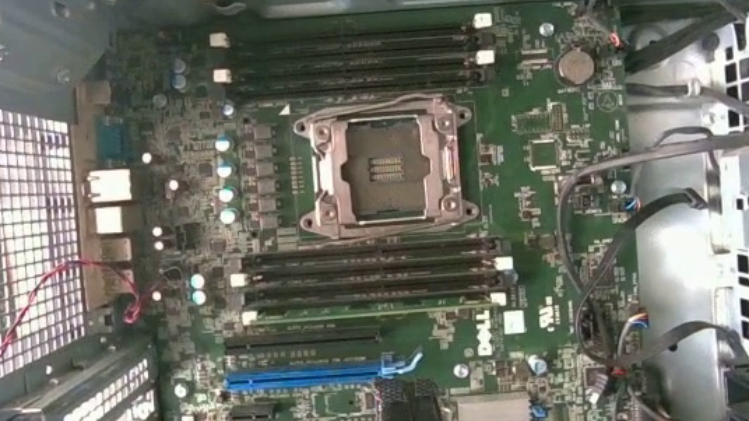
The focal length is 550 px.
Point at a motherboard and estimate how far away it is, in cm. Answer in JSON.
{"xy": [348, 176], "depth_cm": 32.0}
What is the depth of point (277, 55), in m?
0.321
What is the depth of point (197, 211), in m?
0.324
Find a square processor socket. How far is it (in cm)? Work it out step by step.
Pixel: (386, 158)
Edges: (313, 173), (458, 161)
Span in pixels = sqrt((458 - 313)^2 + (173 - 161)^2) = 145 px
Physical span: about 8.4 cm
Distance from the camera = focal length * physical span / span in pixels = 550 * 8.4 / 145 = 31.9 cm
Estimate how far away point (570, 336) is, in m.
0.323
